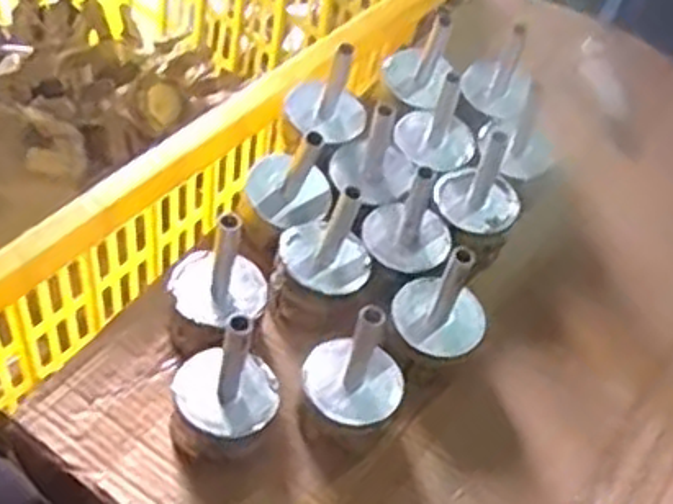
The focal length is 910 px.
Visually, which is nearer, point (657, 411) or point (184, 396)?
point (184, 396)

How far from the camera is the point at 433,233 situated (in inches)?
25.45

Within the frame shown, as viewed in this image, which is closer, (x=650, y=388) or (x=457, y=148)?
(x=650, y=388)

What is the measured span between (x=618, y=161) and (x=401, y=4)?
22.7cm

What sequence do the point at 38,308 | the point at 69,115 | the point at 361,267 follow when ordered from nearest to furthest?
the point at 361,267
the point at 38,308
the point at 69,115

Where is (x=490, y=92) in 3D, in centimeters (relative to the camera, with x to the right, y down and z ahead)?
(12.4, -12.9, 73.5)

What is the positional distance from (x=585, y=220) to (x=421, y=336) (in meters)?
0.222

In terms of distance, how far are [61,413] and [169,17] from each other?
0.754m

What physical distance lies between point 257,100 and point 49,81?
1.144 ft

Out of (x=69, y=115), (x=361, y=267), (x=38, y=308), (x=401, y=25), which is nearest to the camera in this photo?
(x=361, y=267)

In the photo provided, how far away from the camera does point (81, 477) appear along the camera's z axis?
528 mm

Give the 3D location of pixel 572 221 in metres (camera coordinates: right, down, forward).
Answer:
(0.189, -0.024, 0.732)

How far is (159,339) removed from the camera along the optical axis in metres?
0.596

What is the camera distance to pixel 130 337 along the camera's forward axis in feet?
1.938

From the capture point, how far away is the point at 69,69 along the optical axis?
3.287ft

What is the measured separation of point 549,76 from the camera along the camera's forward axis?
789mm

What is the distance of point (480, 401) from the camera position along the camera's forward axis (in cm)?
61.2

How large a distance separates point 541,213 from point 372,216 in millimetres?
164

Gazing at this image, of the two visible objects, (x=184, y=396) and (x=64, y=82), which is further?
(x=64, y=82)

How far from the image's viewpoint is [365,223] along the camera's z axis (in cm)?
64.5

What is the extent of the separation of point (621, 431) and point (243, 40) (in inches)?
28.41

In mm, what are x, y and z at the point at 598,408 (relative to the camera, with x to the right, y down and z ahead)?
(177, 106, 618)

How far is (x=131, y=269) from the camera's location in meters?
0.743
